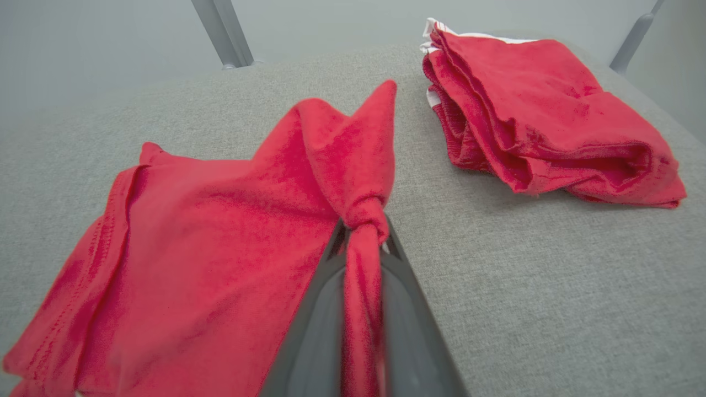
the point at (404, 160) depth estimate: 210 millimeters
the point at (498, 347) range from camera: 140 millimeters
farther one between the point at (196, 17) and the point at (403, 70): The point at (196, 17)
